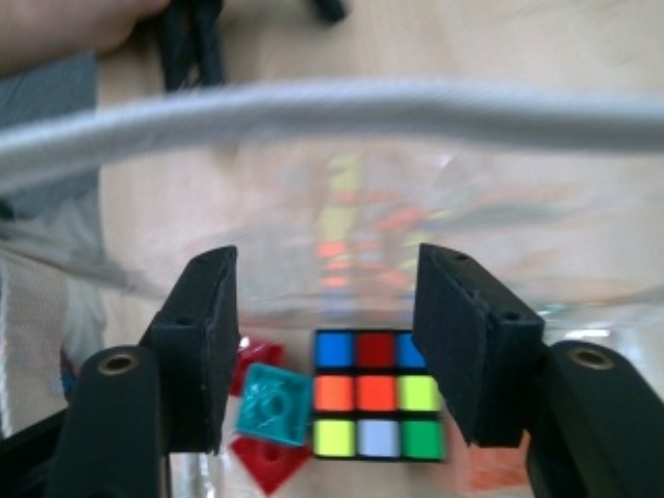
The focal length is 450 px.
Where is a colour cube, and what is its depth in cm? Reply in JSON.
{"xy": [376, 397], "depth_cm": 19.2}
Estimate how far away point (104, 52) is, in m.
0.33
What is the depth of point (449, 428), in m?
0.21
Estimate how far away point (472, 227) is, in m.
0.27
